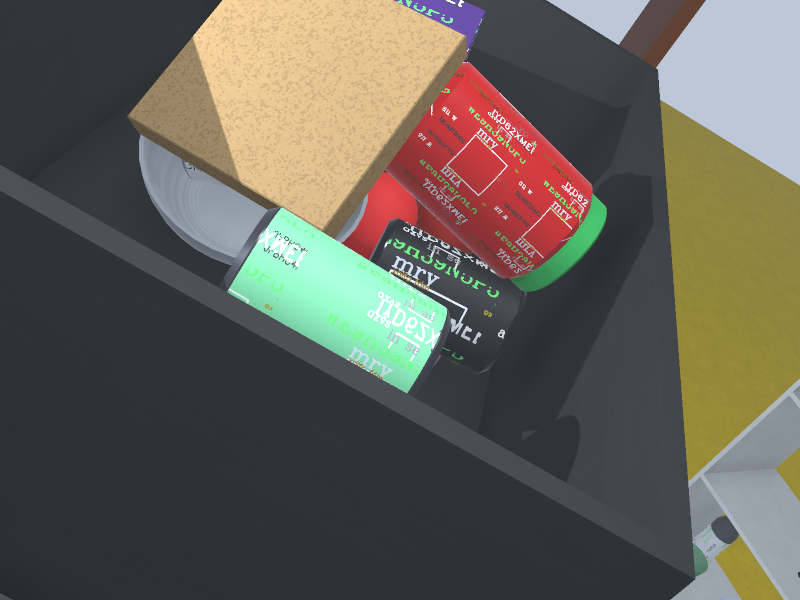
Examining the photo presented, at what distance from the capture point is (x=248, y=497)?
377 mm

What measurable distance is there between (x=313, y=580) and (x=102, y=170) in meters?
0.43

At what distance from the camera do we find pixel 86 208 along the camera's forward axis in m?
0.67

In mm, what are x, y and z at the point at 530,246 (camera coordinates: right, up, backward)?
(84, 34, -597)

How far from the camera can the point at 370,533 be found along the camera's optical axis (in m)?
0.37

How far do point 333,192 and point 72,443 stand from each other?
187mm

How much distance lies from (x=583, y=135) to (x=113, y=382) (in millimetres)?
623

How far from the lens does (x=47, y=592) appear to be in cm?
44.0

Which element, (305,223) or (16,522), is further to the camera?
(305,223)

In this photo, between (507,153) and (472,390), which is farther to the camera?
(472,390)

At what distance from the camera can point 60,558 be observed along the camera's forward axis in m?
0.42

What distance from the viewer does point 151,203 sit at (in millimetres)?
714

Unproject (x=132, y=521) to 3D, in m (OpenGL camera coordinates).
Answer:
(-0.115, -0.095, -0.400)

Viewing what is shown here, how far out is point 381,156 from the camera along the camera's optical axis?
0.50 meters

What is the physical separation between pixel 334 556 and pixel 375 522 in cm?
2.9

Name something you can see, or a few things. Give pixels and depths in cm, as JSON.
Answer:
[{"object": "jar", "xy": [499, 184], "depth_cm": 58.2}, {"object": "can", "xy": [339, 300], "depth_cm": 45.1}]

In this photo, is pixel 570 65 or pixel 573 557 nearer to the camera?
pixel 573 557

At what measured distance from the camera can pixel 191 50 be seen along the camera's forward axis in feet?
1.74
